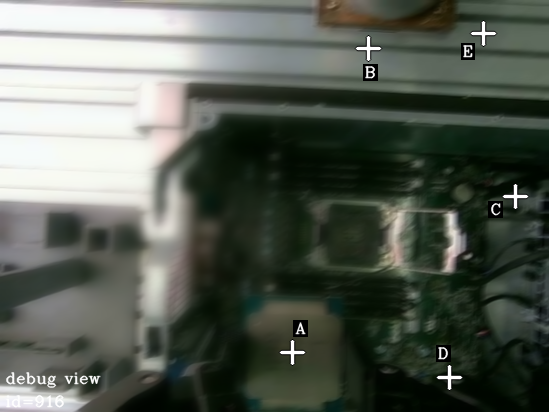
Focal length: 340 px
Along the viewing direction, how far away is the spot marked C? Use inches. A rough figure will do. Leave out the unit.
15

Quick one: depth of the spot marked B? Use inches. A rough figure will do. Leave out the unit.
15

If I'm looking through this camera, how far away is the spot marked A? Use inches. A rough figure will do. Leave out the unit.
6

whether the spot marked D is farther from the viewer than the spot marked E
no

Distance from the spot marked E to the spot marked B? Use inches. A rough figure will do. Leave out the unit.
5

